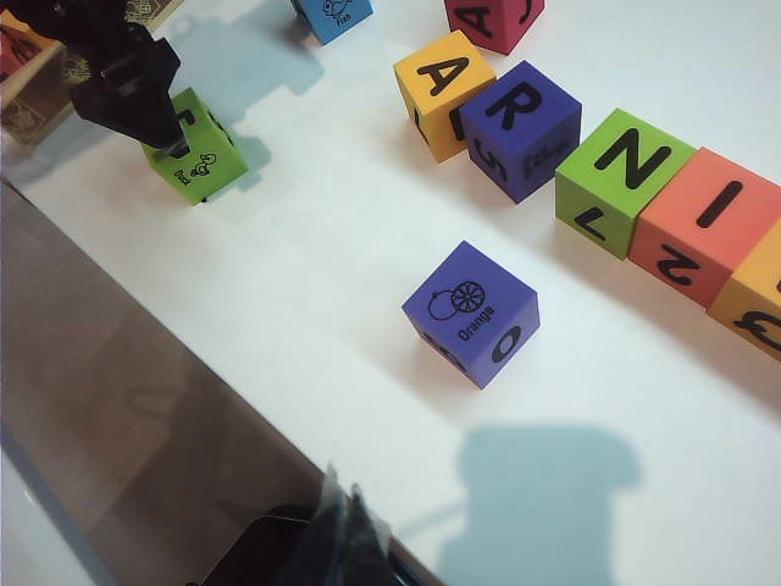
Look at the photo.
lateral correction for the yellow block at (443, 73) - Right.
fingertip approach distance the red block at (494, 25) - 37.0 cm.
the purple block at (470, 310) distance from fingertips - 20.3 cm.
the red block at (494, 25) side relative to gripper (left/right) - Right.
